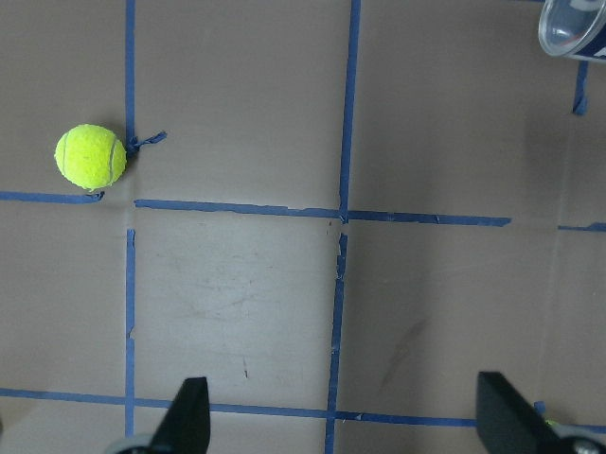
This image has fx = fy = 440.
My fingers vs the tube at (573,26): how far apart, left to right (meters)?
right by 0.232m
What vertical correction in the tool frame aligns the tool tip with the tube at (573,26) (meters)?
up by 0.216m
